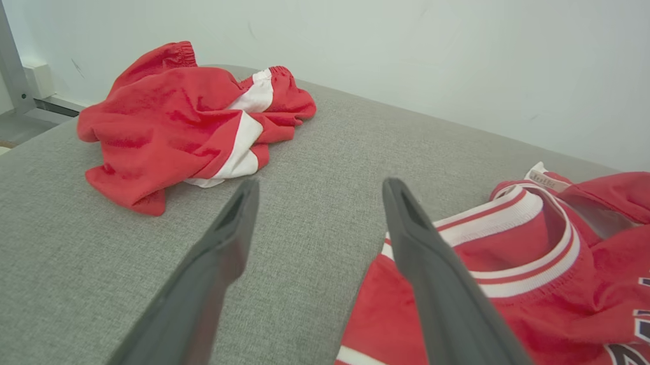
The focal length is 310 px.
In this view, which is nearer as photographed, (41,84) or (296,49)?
(296,49)

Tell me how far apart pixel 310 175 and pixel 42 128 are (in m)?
0.81

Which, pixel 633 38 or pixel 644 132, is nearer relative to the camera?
pixel 633 38

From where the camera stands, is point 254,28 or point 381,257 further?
point 254,28

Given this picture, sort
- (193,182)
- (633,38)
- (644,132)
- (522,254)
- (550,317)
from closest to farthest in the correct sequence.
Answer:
(550,317)
(522,254)
(193,182)
(633,38)
(644,132)

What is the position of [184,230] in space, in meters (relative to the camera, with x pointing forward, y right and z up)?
(0.206, -0.096, -0.033)

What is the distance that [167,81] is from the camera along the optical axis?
0.26m

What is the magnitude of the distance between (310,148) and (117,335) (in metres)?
0.21

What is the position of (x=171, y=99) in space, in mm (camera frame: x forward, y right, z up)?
(260, -133, 72)

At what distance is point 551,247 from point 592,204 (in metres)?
0.09

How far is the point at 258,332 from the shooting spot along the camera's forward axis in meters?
0.17

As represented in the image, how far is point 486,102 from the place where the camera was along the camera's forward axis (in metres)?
0.59

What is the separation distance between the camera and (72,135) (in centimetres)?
27.9

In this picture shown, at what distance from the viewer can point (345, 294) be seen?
0.633 feet

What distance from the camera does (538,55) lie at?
0.53 m

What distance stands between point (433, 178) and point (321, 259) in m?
0.15

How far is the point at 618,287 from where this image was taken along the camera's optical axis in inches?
7.37

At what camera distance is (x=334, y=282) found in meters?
0.20

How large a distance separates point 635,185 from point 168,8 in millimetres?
774

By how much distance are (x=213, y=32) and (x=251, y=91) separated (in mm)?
417

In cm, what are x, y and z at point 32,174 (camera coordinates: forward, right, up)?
(22.9, -23.3, 0.6)

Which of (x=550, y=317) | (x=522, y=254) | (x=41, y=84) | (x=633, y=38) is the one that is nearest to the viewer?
(x=550, y=317)

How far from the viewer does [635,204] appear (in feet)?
0.77
